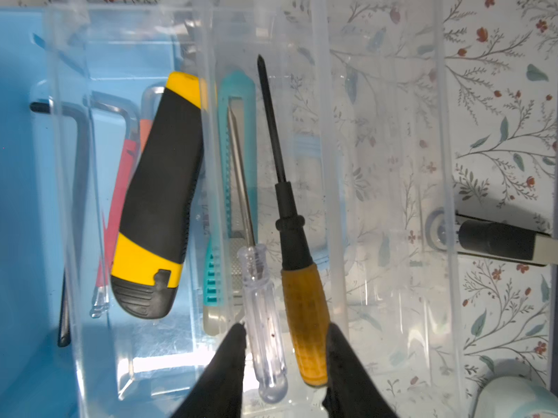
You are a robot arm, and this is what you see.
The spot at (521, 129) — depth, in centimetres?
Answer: 26.5
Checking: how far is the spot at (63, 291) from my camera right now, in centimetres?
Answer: 22.1
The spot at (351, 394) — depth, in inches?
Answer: 2.4
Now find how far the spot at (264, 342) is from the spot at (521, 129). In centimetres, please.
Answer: 36.0
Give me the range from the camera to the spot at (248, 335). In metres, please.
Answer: 0.124
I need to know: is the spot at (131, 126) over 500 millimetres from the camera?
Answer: nope
